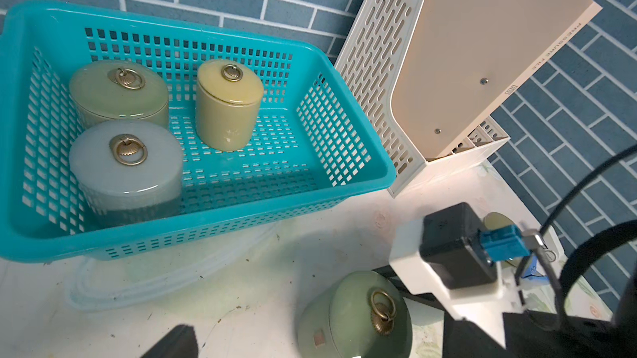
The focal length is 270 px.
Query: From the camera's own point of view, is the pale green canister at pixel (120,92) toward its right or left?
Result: left
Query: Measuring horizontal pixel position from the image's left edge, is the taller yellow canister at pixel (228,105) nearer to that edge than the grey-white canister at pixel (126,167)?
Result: no
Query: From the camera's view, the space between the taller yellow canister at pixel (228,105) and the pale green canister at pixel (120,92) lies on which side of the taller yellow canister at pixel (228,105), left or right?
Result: left
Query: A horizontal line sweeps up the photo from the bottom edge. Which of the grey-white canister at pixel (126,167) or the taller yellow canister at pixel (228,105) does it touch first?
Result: the grey-white canister
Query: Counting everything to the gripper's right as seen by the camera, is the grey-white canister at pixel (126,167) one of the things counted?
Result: no
